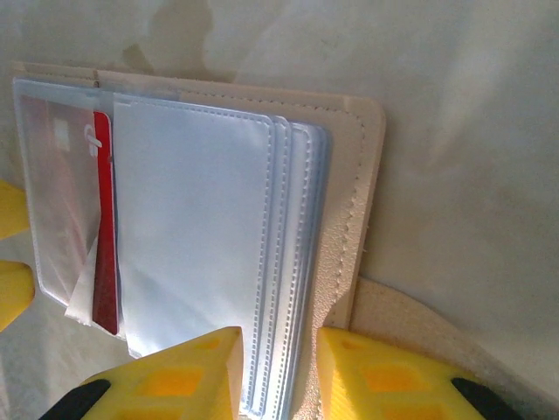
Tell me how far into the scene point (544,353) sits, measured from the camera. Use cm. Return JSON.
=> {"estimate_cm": 6.9}
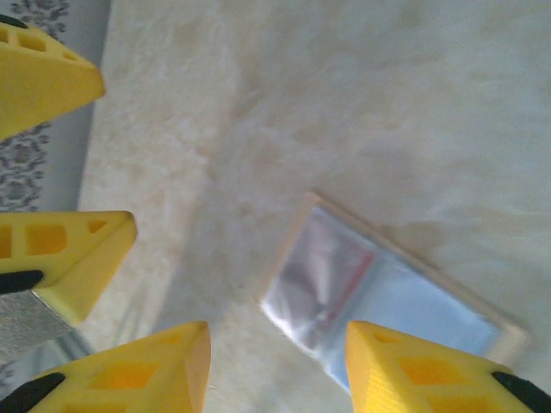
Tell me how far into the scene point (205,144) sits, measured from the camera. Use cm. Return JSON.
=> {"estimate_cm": 35.1}
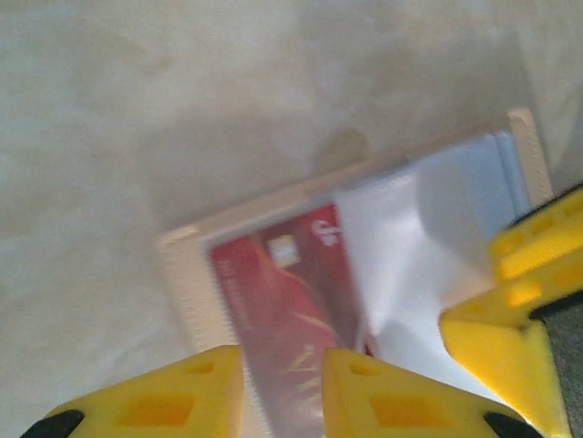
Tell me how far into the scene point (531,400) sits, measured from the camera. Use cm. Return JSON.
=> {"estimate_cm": 10.9}
